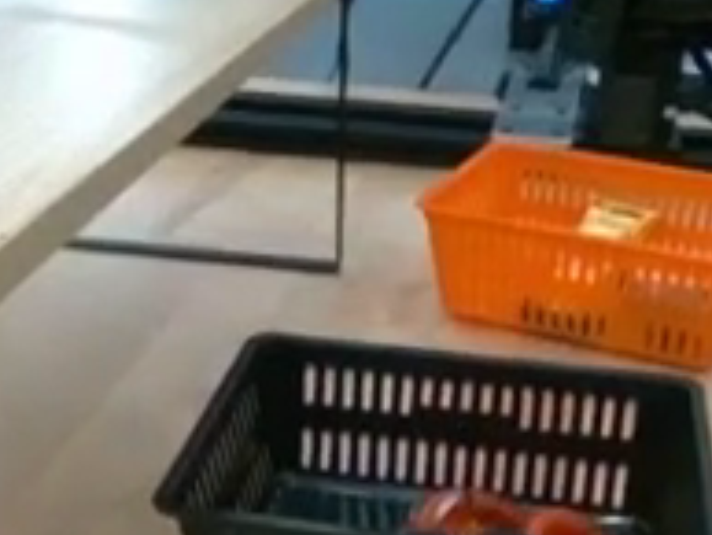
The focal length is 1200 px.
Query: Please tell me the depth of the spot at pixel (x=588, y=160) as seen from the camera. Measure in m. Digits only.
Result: 0.614
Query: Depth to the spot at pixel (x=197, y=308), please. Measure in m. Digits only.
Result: 0.577
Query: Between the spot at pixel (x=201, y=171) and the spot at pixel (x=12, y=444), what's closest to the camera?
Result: spot at pixel (x=12, y=444)
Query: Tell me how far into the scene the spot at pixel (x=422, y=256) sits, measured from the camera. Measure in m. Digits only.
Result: 0.643
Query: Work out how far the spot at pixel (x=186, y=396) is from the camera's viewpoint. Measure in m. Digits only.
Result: 0.500
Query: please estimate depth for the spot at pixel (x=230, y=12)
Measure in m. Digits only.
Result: 0.476
